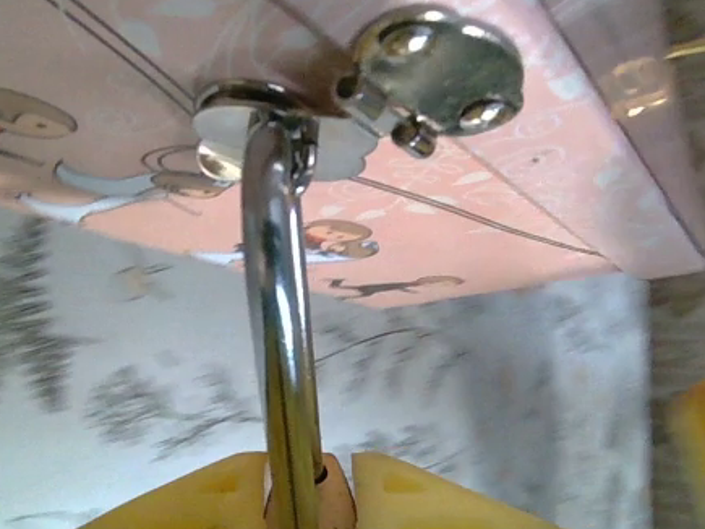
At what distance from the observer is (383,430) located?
236mm

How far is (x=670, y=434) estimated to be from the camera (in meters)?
0.659

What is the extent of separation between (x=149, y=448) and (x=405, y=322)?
0.127 meters

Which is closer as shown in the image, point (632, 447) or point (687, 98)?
point (632, 447)

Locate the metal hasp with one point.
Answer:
[430, 62]

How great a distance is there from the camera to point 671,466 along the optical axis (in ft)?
2.137

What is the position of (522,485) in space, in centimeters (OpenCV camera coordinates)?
(9.2, 12.0, 35.1)

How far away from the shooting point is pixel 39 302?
12.7cm

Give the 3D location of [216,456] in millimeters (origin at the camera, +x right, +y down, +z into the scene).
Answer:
(-36, 51, 167)

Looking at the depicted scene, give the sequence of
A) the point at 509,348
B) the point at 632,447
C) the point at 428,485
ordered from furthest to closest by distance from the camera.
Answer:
the point at 632,447 > the point at 509,348 > the point at 428,485

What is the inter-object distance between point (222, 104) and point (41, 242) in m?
0.084

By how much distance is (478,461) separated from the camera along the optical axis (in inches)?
12.04

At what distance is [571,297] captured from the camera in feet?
1.447

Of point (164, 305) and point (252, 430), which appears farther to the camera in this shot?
point (252, 430)

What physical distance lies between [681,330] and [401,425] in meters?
0.531

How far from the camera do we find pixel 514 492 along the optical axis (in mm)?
342

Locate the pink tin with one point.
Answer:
(106, 26)

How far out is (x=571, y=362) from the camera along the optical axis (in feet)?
1.426

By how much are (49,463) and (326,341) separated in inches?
3.92
